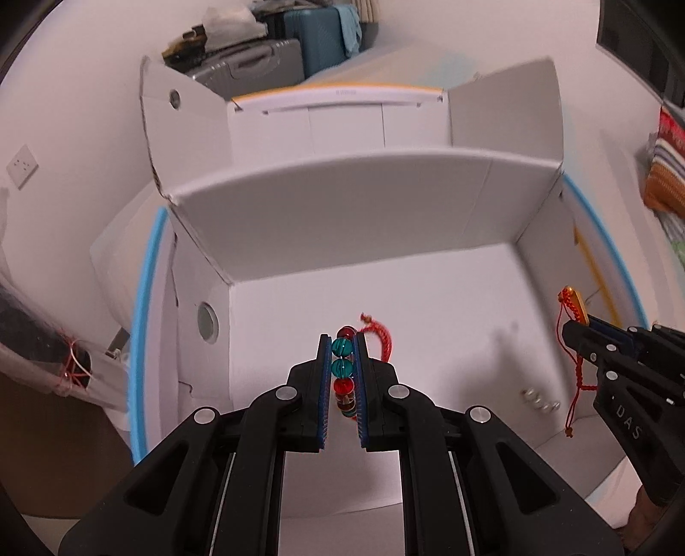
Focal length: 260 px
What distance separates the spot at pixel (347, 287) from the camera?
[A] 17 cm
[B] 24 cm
B
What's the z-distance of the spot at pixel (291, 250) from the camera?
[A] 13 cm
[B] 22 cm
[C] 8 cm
B
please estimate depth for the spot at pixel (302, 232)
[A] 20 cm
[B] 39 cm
A
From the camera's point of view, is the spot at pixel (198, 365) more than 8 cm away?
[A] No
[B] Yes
B
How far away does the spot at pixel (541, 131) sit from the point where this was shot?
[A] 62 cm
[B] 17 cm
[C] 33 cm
B
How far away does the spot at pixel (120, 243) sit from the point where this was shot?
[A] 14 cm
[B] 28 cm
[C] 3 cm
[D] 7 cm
B
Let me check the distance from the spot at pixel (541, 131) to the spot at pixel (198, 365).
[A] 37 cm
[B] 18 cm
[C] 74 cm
A
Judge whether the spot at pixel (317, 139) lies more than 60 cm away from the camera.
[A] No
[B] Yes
A
